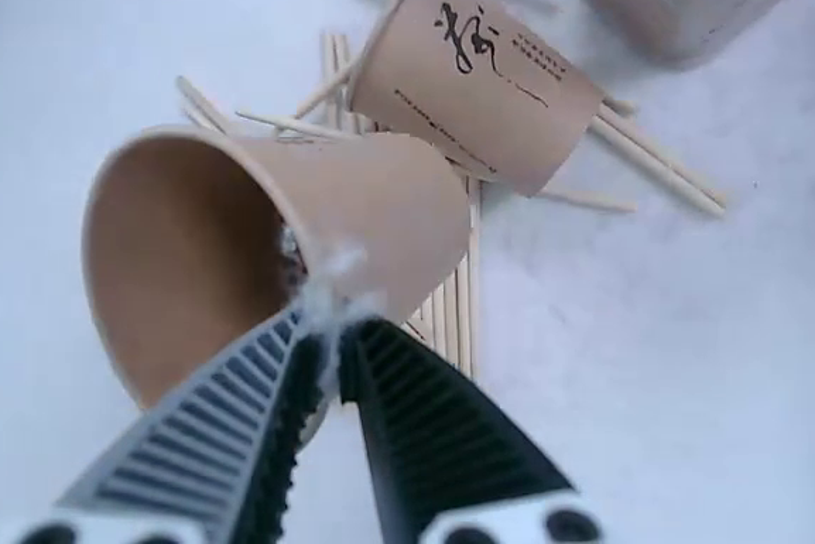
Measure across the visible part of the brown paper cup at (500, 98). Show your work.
Actual span ≈ 8.5 cm
Endpoints: (380, 23), (574, 144)
Span in the image = √((574 - 380)² + (144 - 23)²) = 229 px
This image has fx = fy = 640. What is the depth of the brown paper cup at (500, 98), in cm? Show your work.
Distance = focal length · actual span / span in the image = 640 · 8.5 / 229 = 23.8 cm
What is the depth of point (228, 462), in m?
0.09
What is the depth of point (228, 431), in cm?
9.4
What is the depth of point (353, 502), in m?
0.32
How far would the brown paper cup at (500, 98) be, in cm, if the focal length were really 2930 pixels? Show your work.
Distance = focal length · actual span / span in the image = 2930 · 8.5 / 229 = 108.8 cm
